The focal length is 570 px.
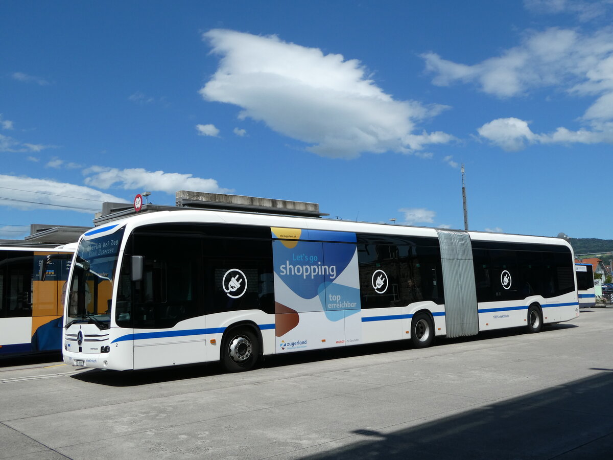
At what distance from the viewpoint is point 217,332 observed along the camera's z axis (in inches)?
450

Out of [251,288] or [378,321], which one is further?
[378,321]

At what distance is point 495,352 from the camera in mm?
14219

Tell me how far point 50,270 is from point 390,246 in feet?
29.6

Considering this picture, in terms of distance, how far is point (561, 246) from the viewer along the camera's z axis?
2117 cm

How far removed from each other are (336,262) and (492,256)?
22.4 ft

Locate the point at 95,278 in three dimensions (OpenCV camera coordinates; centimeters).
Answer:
(-407, 93, 1102)

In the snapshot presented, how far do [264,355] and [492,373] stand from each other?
4.63 metres

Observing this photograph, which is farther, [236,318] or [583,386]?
[236,318]

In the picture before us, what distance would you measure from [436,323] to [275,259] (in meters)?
5.97

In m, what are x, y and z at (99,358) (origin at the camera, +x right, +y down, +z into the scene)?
(-3.76, 2.34, 10.38)

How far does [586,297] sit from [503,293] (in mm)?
19635

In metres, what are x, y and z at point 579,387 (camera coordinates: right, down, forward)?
(4.41, 2.54, 9.21)

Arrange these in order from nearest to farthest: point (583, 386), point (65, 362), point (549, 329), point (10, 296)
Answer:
point (583, 386) → point (65, 362) → point (10, 296) → point (549, 329)

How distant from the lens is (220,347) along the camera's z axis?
1150 cm

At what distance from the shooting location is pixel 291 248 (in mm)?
13133

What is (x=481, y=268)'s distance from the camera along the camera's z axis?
58.8ft

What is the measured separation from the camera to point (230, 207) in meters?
20.5

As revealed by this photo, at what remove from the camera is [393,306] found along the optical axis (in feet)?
49.4

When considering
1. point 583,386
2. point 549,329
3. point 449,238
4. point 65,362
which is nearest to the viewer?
point 583,386

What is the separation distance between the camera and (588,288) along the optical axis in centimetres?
3494

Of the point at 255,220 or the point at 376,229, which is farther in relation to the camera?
the point at 376,229

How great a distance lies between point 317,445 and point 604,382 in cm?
604
